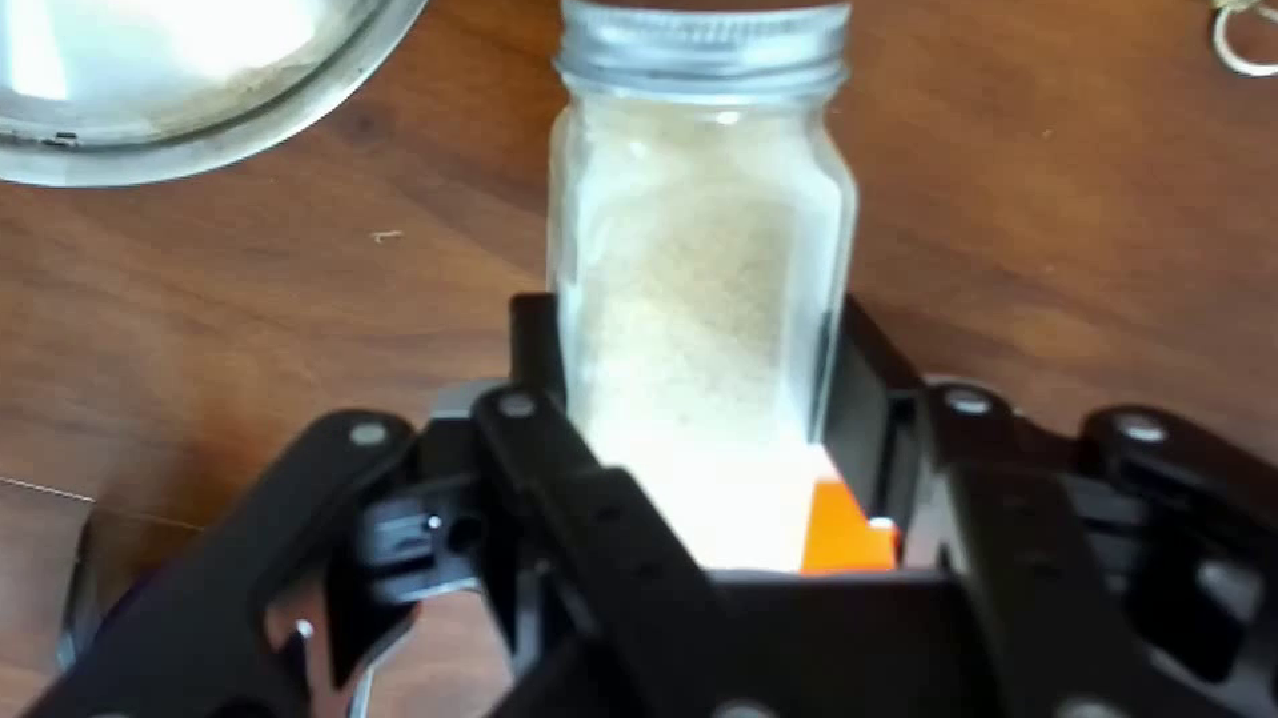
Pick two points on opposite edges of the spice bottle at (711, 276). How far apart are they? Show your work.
True span ≈ 4.5 cm
Edge pixels: (550, 273), (845, 280)
Apparent span = √((845 - 550)² + (280 - 273)²) = 295 px
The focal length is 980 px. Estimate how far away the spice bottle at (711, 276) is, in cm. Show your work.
Distance = focal length × true span / apparent span = 980 × 4.5 / 295 = 14.9 cm
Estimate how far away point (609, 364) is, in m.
0.149
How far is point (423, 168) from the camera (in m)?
0.251
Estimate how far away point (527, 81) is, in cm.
24.3
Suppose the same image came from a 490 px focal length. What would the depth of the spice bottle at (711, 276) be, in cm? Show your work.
Distance = focal length × true span / apparent span = 490 × 4.5 / 295 = 7.5 cm
